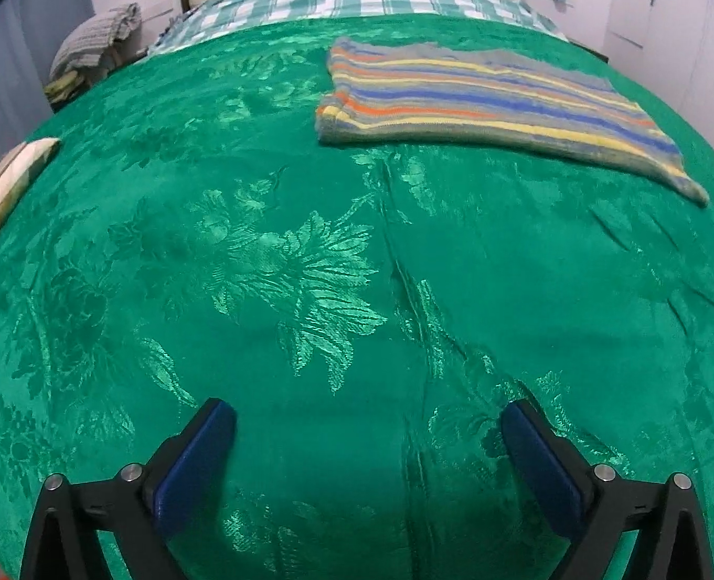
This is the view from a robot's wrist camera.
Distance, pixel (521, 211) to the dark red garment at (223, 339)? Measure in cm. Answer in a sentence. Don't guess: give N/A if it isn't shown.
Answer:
N/A
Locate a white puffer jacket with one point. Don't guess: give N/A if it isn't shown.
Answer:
N/A
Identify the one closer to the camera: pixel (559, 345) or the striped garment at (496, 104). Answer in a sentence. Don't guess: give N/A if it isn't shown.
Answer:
For pixel (559, 345) versus the striped garment at (496, 104), closer to the camera is pixel (559, 345).
